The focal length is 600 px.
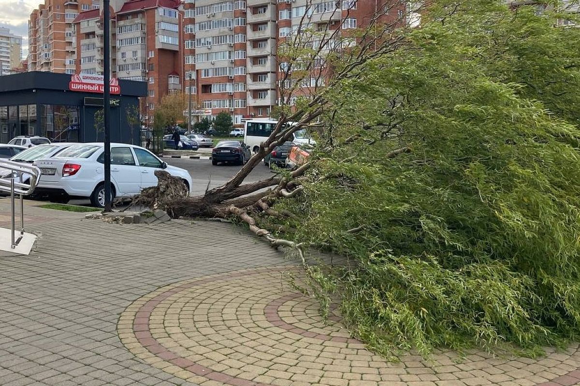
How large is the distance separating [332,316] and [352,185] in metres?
1.39

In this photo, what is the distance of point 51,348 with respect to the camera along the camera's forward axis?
15.6 feet

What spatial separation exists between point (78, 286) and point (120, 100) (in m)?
35.5

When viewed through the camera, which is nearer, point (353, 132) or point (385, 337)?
point (385, 337)

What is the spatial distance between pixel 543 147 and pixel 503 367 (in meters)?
2.03

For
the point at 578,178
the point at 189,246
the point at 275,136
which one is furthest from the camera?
the point at 275,136

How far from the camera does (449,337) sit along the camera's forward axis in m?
4.92

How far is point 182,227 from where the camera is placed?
36.3 ft

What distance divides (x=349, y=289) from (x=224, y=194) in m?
6.48

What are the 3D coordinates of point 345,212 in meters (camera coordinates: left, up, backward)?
(-0.55, -0.19, -5.89)

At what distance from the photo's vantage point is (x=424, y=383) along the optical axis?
419cm

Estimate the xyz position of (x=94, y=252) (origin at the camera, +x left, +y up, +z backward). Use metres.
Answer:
(2.81, -0.86, -8.63)

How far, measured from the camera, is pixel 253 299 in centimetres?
621

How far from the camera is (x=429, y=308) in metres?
5.11

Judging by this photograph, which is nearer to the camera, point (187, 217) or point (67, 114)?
point (187, 217)

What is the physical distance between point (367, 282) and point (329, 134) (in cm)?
294

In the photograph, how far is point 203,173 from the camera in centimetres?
2950

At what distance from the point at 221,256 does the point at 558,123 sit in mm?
4769

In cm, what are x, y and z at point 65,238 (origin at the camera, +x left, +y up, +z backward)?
(364, -73, -975)

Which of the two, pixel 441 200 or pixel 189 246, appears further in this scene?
pixel 189 246

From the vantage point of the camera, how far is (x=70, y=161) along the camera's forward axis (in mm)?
14211

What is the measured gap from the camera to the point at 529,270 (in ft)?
17.7

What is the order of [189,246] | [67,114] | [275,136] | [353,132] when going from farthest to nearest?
1. [67,114]
2. [275,136]
3. [189,246]
4. [353,132]
